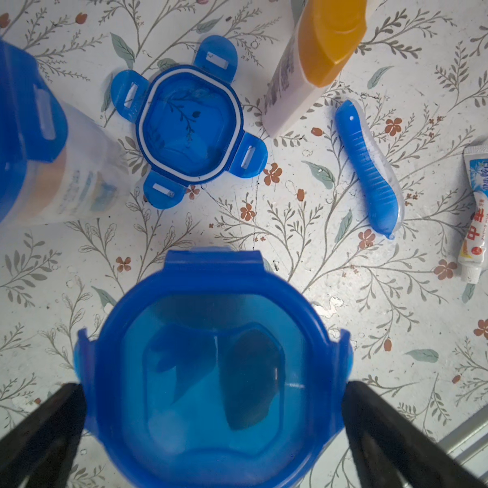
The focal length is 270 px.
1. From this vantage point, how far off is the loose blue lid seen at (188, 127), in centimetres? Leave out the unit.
22.1
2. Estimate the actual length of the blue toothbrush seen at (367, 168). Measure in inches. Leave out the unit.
4.1
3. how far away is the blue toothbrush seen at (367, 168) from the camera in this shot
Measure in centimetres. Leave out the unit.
21.6
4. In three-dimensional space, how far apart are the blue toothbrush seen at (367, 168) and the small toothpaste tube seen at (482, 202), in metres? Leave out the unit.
0.095
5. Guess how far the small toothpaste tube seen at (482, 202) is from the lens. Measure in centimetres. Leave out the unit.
21.7
